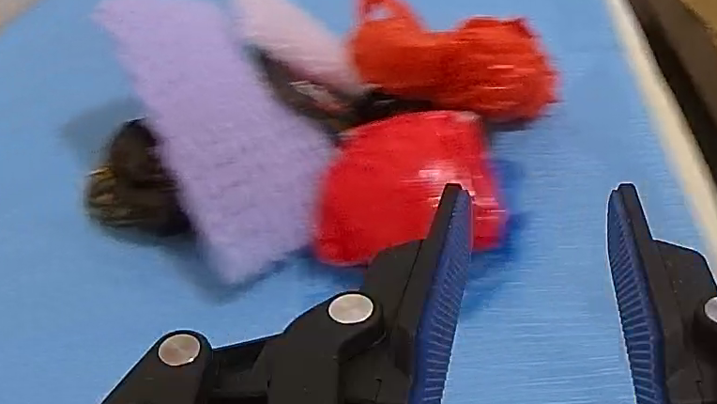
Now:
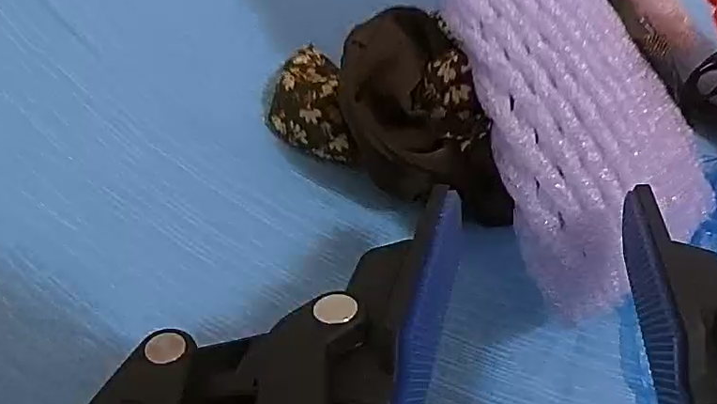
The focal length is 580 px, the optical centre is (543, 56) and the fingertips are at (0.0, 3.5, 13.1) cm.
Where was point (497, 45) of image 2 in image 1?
[171, 127]
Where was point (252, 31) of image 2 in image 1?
[69, 162]
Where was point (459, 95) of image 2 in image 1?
[161, 167]
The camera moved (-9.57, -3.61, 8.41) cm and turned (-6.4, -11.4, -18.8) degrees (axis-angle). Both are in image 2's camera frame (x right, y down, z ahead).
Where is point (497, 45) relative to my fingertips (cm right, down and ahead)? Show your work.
Match in image 1: (171, 127)
Lens distortion: too large to triangulate
Depth by eye ≈ 14.1 cm
Right of the camera = (x - centre x) · depth / focal length = (497 - 543) · 14.1 / 580 = -1.1 cm
Down from the camera = (y - centre y) · depth / focal length = (45 - 56) · 14.1 / 580 = -0.3 cm
Offset = (right, down, depth) - fingertips = (-1.1, -0.3, 14.1) - (0.0, 3.5, 13.1) = (-1.1, -3.8, 1.0) cm
Would the fingertips close on that exact spot? no
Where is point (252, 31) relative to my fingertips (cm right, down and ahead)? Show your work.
Match in image 1: (69, 162)
Lens distortion: too large to triangulate
Depth by eye ≈ 17.5 cm
Right of the camera ≈ -9.6 cm
Down from the camera ≈ -0.8 cm
Offset = (right, down, depth) - fingertips = (-9.6, -0.8, 17.5) - (0.0, 3.5, 13.1) = (-9.6, -4.3, 4.4) cm
Would the fingertips close on that exact spot? no
